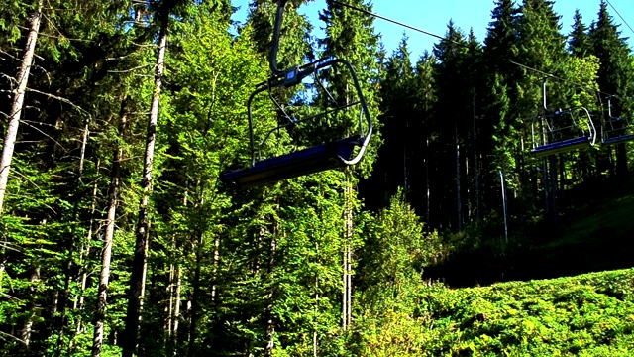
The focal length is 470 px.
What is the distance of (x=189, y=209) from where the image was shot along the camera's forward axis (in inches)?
394

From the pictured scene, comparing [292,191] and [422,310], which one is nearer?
[292,191]

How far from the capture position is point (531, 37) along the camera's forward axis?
30234 millimetres

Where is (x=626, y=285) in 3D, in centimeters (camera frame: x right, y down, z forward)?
(983, 338, 1500)

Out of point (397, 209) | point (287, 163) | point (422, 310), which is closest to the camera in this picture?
point (287, 163)

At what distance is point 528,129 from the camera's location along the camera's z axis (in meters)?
30.5

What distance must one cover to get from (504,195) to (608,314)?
13947mm

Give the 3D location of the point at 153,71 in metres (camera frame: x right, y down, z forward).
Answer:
(-3.73, -2.42, 10.75)

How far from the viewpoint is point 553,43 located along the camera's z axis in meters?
31.1

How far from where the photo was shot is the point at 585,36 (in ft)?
129

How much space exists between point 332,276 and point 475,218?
80.9 ft

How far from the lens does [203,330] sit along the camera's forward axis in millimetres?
14406

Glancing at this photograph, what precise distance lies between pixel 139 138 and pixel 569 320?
1332cm

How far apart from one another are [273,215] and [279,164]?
9.11 m

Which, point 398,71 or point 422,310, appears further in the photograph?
point 398,71

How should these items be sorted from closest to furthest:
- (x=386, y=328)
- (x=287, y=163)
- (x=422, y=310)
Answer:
(x=287, y=163) → (x=386, y=328) → (x=422, y=310)

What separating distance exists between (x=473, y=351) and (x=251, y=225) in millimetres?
7958

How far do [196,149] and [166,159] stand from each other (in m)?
3.44

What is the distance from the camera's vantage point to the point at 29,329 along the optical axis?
40.5 ft

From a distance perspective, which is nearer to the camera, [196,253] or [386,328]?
[196,253]

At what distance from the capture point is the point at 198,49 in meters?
11.3

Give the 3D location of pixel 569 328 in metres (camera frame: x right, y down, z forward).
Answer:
(7.33, 4.36, 13.73)

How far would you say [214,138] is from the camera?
10.7 m
